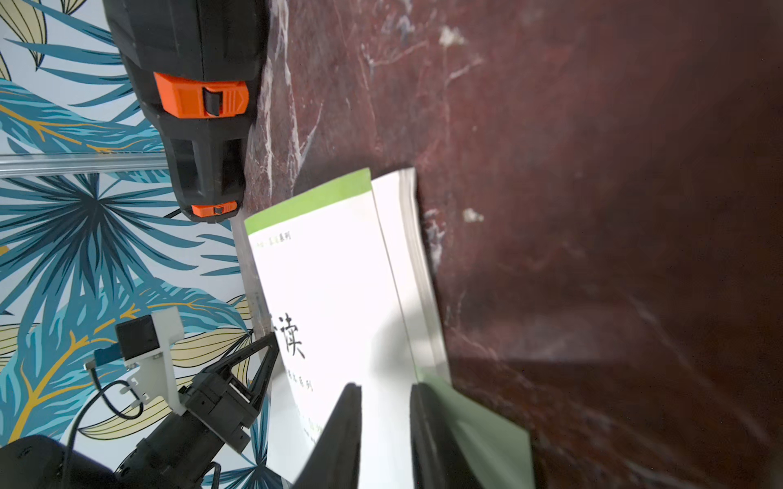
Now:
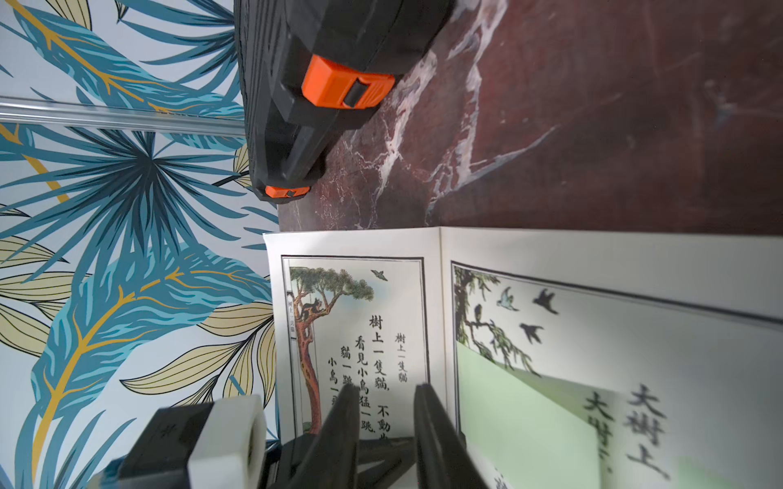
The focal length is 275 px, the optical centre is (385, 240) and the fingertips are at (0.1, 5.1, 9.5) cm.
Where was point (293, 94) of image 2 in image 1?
[157, 110]
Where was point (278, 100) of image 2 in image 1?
[153, 118]
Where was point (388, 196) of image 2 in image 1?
[274, 194]
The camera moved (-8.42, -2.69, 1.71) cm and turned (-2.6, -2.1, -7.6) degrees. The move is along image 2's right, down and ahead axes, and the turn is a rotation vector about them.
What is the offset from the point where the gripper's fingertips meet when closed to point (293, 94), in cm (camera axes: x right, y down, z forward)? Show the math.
Same point in image 1: (157, 110)
Lens distortion: small
Corrected for the turn = (157, 110) rotated by (2.6, 2.1, 7.6) degrees = (188, 70)
Disparity in x = 188 - 293 = -105 px
Pixels from centre = 188 - 385 = -197 px
Depth = (focal length * move right - pixels from centre * move ahead) / disparity = (275 * (-8.42) - (-197) * 1.71) / (-105) = (-2315.5 - (-336.87)) / (-105) = -1978.63 / (-105) = 18.8 cm
Right of the camera: about -6.3 cm
Down from the camera: about -9.4 cm
From the fingertips = (right, down, depth) - fingertips = (-6.3, -9.4, 18.8) - (0.1, 5.1, 9.5) = (-6.4, -14.5, 9.3) cm
Would the fingertips close on that exact spot? no
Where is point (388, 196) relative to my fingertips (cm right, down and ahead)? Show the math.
Same point in image 1: (274, 194)
Lens distortion: small
Corrected for the turn = (274, 194) rotated by (2.6, 2.1, 7.6) degrees = (292, 168)
Disparity in x = 292 - 388 = -96 px
Pixels from centre = 292 - 385 = -93 px
Depth = (focal length * move right - pixels from centre * move ahead) / disparity = (275 * (-8.42) - (-93) * 1.71) / (-96) = (-2315.5 - (-159.03)) / (-96) = -2156.47 / (-96) = 22.5 cm
Right of the camera: about 0.3 cm
Down from the camera: about -3.4 cm
From the fingertips = (right, down, depth) - fingertips = (0.3, -3.4, 22.5) - (0.1, 5.1, 9.5) = (0.2, -8.5, 13.0) cm
Would the fingertips close on that exact spot? no
